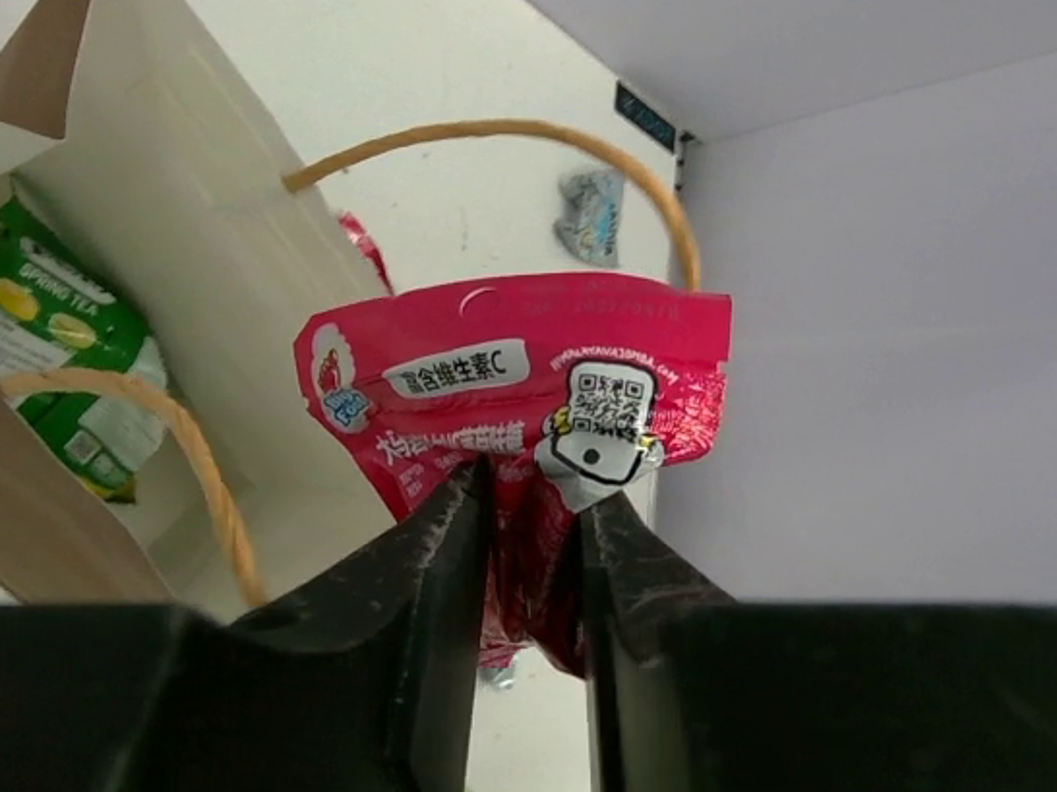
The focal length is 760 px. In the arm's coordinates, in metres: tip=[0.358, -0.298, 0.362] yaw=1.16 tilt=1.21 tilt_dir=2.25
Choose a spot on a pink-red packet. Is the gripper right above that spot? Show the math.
Pink-red packet: pixel (579, 380)
Spot straight below the gripper: (5, 470)
Gap right in the picture ~ -0.015 m (measured parallel to the ground, though from here the point appears right of the landing spot)
Gap up in the picture ~ 0.016 m
Picture right, in the arm's axes = (cos(yaw), sin(yaw)) = (cos(1.16), sin(1.16)) = (0.399, 0.917)
Picture up, in the arm's axes = (-sin(yaw), cos(yaw)) = (-0.917, 0.399)
Move = gap right * picture right + gap up * picture up = -0.015 * (0.399, 0.917) + 0.016 * (-0.917, 0.399) = (-0.021, -0.007) m
Target = tip + move = (0.358, -0.298) + (-0.021, -0.007) = (0.337, -0.305) m
Distance to move = sqrt((-0.021)**2 + (-0.007)**2) = 0.022 m
Lined up (within 0.02 m)? 0.022 >= 0.02, so no
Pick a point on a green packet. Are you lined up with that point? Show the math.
Green packet: pixel (37, 312)
Spot straight below the gripper: (5, 470)
Gap right in the picture ~ -0.014 m (measured parallel to the ground, though from here the point appears right of the landing spot)
Gap up in the picture ~ 0.065 m
Picture right, in the arm's axes = (cos(yaw), sin(yaw)) = (cos(1.16), sin(1.16)) = (0.399, 0.917)
Picture up, in the arm's axes = (-sin(yaw), cos(yaw)) = (-0.917, 0.399)
Move = gap right * picture right + gap up * picture up = -0.014 * (0.399, 0.917) + 0.065 * (-0.917, 0.399) = (-0.065, 0.013) m
Target = tip + move = (0.358, -0.298) + (-0.065, 0.013) = (0.293, -0.285) m
Distance to move = sqrt((-0.065)**2 + 0.013**2) = 0.066 m
Lined up (within 0.02 m)? 0.066 >= 0.02, so no
